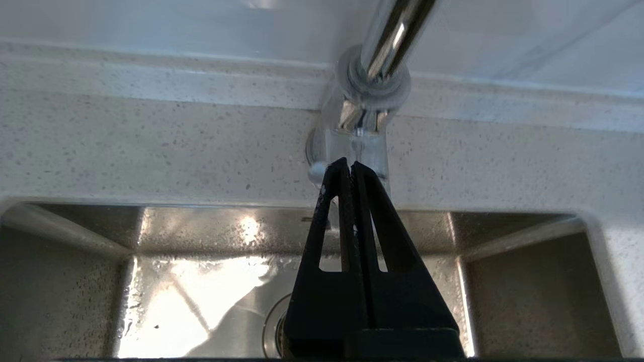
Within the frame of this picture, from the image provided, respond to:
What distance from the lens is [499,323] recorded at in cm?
39.0

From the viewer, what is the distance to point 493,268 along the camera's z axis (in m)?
0.403

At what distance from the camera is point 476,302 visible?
42.1 centimetres

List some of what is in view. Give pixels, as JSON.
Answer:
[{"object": "side lever", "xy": [317, 174]}]

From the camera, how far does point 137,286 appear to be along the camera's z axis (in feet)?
1.356

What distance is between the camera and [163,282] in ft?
1.376
